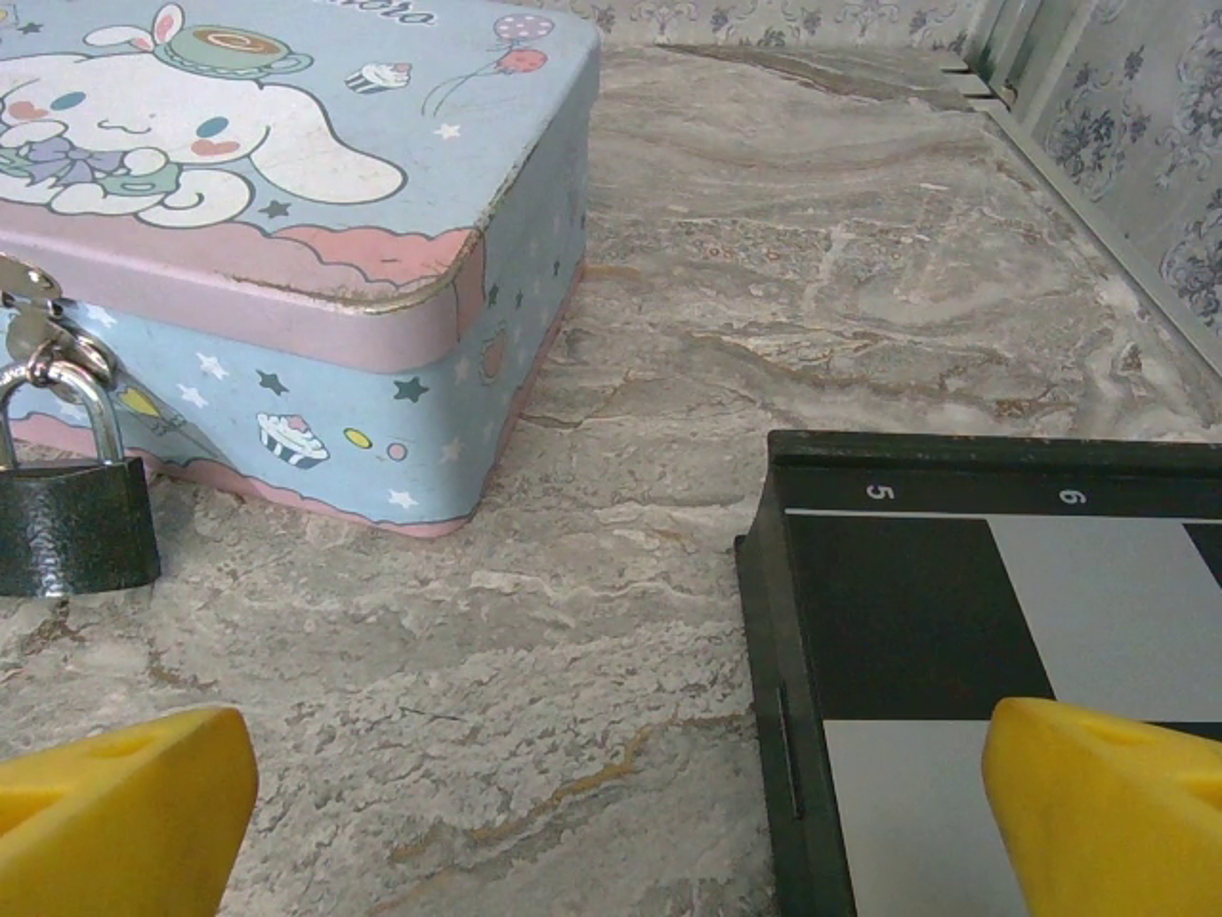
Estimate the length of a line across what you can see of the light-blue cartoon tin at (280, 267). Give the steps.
True span ≈ 13.2 cm
Edges: (41, 267), (577, 267)
Span in the image = 577 − 41 = 536 px
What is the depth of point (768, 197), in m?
0.288
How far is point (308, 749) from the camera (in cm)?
14.9
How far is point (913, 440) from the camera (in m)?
0.152
